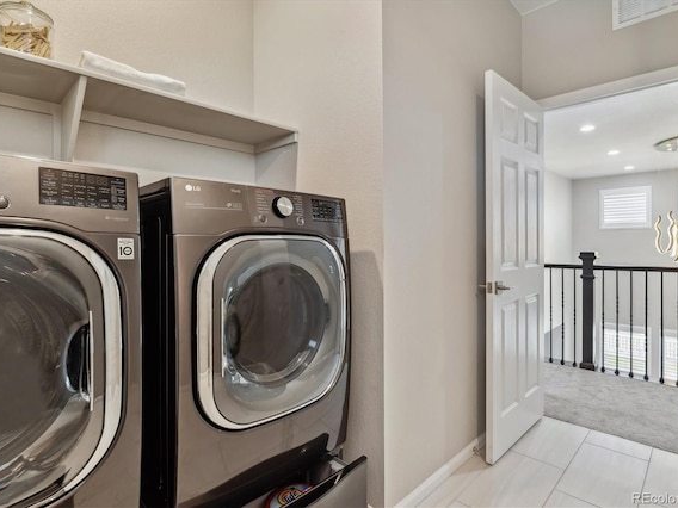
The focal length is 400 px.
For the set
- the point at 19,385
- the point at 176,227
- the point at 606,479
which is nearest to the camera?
the point at 19,385

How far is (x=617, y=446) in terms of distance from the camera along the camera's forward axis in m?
2.30

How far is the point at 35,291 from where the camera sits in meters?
0.84

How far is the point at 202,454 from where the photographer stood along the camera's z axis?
1.11m

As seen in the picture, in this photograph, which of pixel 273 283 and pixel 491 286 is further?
pixel 491 286

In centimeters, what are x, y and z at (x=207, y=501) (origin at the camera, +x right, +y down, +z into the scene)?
(-38, 72, 113)

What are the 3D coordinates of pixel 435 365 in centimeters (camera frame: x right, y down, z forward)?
(45, 53, 188)

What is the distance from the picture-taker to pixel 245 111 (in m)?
2.13

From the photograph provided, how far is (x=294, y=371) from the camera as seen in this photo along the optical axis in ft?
4.48

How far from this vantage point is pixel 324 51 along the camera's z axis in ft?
5.94

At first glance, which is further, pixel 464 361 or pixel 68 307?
pixel 464 361

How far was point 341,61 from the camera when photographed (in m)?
1.73

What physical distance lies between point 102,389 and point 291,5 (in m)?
1.91

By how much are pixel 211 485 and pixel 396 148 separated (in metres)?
1.37

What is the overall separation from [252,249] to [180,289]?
25 centimetres

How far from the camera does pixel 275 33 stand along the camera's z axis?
2.06 meters

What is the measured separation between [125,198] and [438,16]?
1689mm

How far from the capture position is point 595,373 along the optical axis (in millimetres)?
3709

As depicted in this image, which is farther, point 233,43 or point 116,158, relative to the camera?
point 233,43

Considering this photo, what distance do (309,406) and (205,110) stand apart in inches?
48.1

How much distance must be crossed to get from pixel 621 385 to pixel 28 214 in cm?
411

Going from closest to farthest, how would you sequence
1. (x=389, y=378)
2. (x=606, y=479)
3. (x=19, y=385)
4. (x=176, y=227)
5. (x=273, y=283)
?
(x=19, y=385) → (x=176, y=227) → (x=273, y=283) → (x=389, y=378) → (x=606, y=479)

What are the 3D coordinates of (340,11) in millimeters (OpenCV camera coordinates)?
(7, -1066, 1738)
